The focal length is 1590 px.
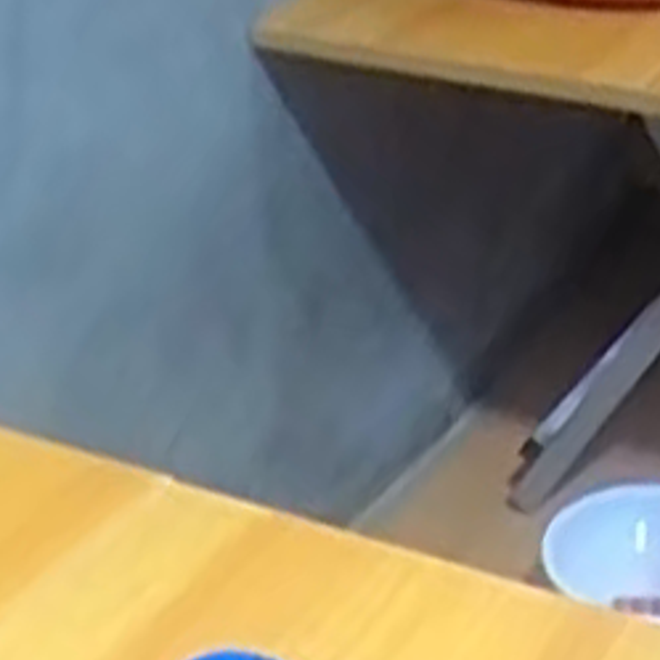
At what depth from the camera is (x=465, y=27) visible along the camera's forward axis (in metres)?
1.289

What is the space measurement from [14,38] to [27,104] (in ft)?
0.149

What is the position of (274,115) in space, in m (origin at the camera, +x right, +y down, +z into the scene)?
(-0.041, -0.163, 1.241)

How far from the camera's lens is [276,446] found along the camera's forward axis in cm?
134.9

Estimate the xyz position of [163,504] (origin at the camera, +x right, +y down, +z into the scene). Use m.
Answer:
(-0.067, 0.071, 0.652)

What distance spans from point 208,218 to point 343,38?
0.184 meters

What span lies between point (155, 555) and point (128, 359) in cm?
56.2

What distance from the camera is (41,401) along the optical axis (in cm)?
109.0

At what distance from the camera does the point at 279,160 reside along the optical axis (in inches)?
49.68

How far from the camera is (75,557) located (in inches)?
24.34

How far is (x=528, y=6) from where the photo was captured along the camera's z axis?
4.059ft

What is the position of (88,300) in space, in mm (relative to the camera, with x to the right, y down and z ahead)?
(-165, -19, 1125)

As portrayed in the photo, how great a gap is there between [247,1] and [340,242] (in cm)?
24.2

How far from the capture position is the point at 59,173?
106.4 cm

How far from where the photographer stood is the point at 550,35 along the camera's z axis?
126.1 centimetres

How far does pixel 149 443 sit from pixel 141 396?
1.46 inches

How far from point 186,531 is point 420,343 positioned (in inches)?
36.30
